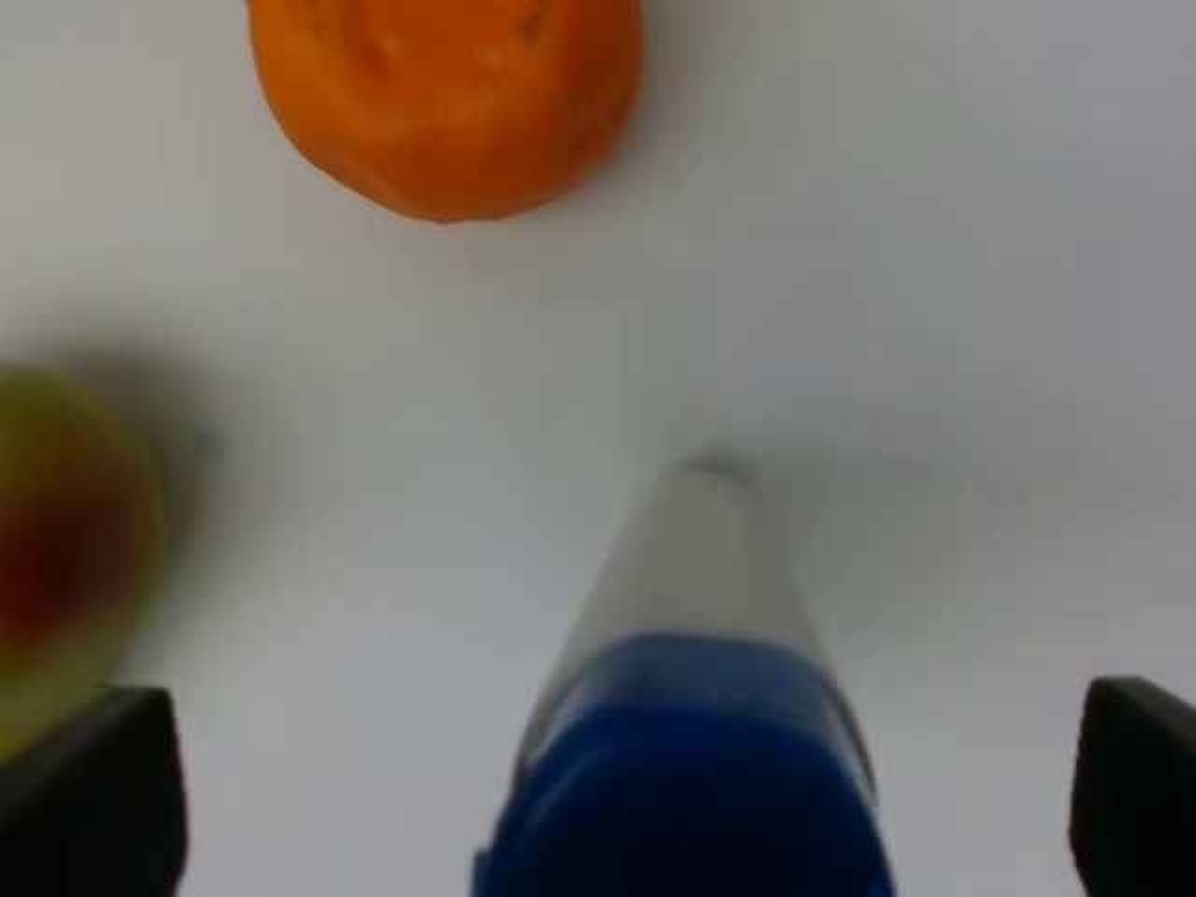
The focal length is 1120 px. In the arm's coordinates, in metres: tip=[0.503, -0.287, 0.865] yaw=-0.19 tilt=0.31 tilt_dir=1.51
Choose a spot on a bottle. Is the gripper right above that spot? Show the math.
Bottle: pixel (692, 765)
Going straight down, the gripper lands at: (640, 743)
Error right in the image ≈ 0.004 m
Error up in the image ≈ 0.011 m
Image right, in the arm's axes = (cos(yaw), sin(yaw)) = (cos(-0.19), sin(-0.19)) = (0.982, -0.189)
Image up, in the arm's axes = (-sin(yaw), cos(yaw)) = (0.189, 0.982)
Move = error right · image right + error up · image up = 0.004 · (0.982, -0.189) + 0.011 · (0.189, 0.982) = (0.006, 0.010) m
Goal = tip + move = (0.503, -0.287) + (0.006, 0.010) = (0.509, -0.277) m
Distance to move = √(0.006² + 0.010²) = 0.012 m
Lined up (within 0.02 m)? 0.012 < 0.02, so yes
